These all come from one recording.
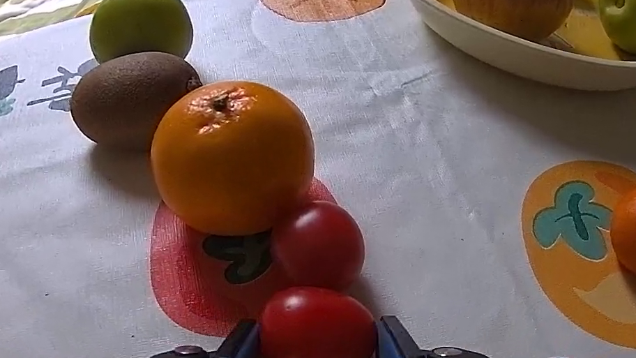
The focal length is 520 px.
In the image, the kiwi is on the left.
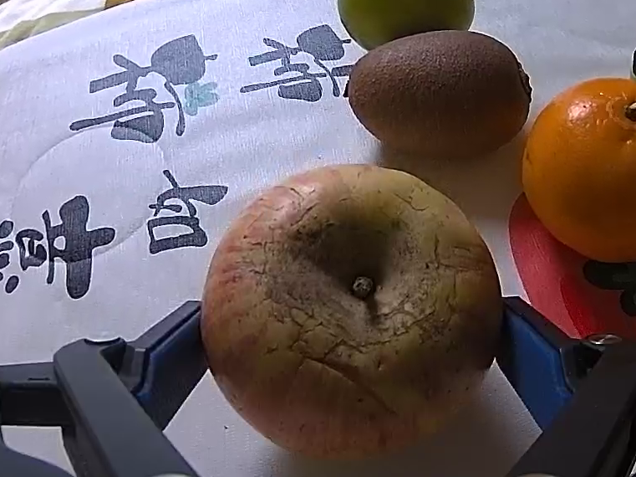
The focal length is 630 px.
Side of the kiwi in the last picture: right.
